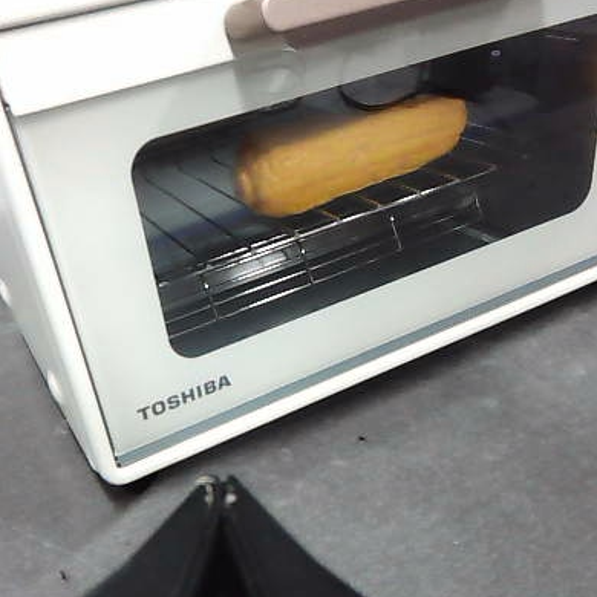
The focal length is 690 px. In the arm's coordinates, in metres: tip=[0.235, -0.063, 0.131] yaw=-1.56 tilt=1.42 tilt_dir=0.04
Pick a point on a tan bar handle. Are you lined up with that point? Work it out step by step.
Tan bar handle: at (305, 14)
Where the gripper would land if lowered vertically: below the image
Offset right in the image ≈ 0.036 m
Offset up in the image ≈ 0.134 m
Image right, in the arm's axes = (cos(yaw), sin(yaw)) = (cos(-1.56), sin(-1.56)) = (0.011, -1.000)
Image up, in the arm's axes = (-sin(yaw), cos(yaw)) = (1.000, 0.011)
Move = offset right × image right + offset up × image up = 0.036 × (0.011, -1.000) + 0.134 × (1.000, 0.011) = (0.134, -0.035) m
New position = tip + move = (0.235, -0.063) + (0.134, -0.035) = (0.369, -0.098) m
Length of the move = √(0.134² + (-0.035)²) = 0.138 m
Lined up (within 0.02 m)? 0.138 ≥ 0.02, so no
